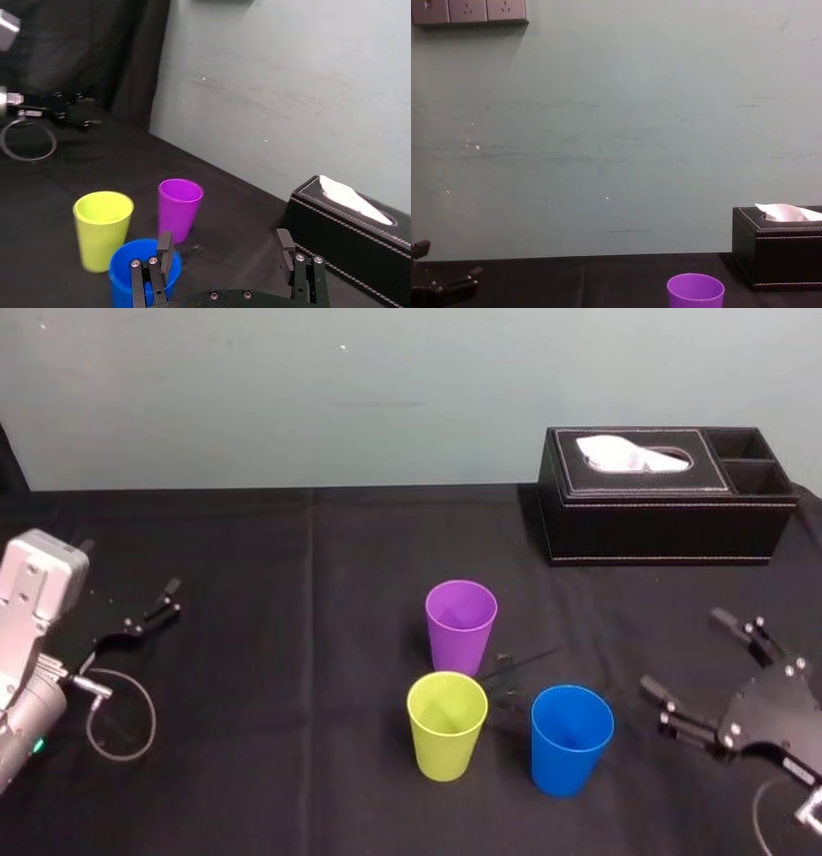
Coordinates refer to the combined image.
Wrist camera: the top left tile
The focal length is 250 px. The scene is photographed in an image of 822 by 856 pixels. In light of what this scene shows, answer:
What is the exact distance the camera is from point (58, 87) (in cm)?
85.4

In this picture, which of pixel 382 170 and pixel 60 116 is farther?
pixel 382 170

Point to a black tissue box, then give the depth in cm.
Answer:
(346, 230), 36.2 cm

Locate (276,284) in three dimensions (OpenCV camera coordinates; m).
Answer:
(0.094, 0.174, 0.346)

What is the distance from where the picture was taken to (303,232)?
40.4cm

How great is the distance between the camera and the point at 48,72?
2.685ft

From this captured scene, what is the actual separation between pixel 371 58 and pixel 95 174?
28.10 inches

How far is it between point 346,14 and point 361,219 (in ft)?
1.844

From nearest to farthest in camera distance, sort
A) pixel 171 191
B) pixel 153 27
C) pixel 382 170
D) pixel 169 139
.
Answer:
pixel 171 191, pixel 382 170, pixel 153 27, pixel 169 139

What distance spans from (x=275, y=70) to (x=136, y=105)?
1.827ft

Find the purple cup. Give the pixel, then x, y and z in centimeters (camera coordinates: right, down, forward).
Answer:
(178,206), at (-3.9, 6.5, 34.0)

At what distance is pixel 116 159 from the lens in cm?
59.0

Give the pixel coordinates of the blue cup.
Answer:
[123, 282]

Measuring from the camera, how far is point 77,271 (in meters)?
0.299

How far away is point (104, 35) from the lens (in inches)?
33.98

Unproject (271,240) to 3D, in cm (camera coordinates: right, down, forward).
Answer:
(10.8, 14.1, 43.3)

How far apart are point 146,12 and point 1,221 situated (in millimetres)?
830

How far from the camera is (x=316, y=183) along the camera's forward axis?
1.502 feet

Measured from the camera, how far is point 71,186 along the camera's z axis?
45.5 cm

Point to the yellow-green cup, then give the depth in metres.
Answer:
(103, 225), 0.265 metres

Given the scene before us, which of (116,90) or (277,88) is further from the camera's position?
(116,90)
